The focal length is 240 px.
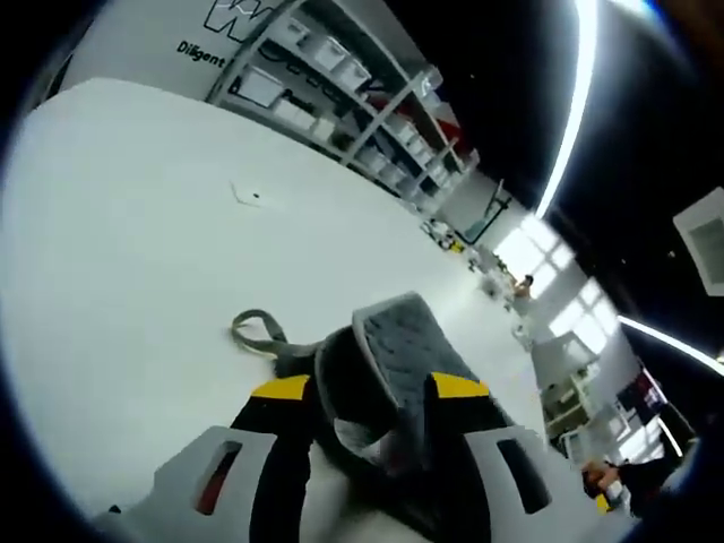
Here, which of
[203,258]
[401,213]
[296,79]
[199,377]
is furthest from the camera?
[296,79]

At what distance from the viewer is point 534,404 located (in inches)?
15.34

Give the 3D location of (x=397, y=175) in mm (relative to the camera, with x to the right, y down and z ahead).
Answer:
(465, -1403, 3349)

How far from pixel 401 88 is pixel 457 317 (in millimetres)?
2783

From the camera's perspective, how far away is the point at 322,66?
1.347 meters

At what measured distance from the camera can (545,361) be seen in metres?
0.909

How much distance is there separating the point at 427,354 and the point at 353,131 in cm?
306.9

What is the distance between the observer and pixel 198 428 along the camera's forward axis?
7.4 centimetres

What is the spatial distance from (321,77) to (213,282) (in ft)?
8.364

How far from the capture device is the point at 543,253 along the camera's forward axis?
4.728m

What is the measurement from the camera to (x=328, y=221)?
383 millimetres

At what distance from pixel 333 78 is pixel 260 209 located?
6.323 feet

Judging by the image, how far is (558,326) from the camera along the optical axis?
14.615 feet

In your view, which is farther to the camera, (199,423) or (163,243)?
(163,243)

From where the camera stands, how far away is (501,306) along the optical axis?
3.907 feet

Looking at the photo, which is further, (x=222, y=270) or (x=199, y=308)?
(x=222, y=270)

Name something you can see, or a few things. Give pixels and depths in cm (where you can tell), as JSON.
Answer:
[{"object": "folded grey towel", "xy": [390, 334], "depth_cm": 16.8}, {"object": "white table", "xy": [136, 226]}]

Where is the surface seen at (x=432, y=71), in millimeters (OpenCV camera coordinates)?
(761, -2277, 1966)
